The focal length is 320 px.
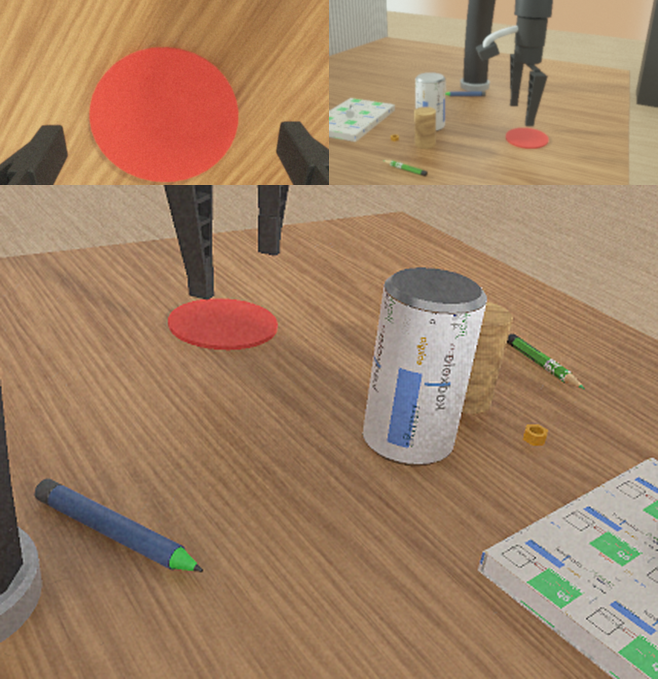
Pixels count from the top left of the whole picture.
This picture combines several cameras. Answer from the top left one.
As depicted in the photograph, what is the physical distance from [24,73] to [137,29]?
0.077 m

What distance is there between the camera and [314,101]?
20.2cm

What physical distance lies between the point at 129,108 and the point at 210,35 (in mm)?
69

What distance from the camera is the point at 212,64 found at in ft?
0.640

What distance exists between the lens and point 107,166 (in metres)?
0.226

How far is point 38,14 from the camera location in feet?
0.617

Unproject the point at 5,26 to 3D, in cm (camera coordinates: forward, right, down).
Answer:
(19.2, -9.3, -3.8)

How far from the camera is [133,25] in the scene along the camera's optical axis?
0.617 feet

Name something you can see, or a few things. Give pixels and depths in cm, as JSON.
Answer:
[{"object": "coaster", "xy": [164, 114], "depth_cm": 20.5}]

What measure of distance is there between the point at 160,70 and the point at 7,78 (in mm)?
96

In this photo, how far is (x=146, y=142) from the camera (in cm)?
21.3

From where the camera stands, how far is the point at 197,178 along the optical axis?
22.7cm

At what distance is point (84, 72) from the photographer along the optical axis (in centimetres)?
20.0

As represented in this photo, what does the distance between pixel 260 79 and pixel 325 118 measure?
0.055m

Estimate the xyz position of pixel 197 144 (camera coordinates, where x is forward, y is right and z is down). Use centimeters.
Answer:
(21.2, 2.3, 3.5)
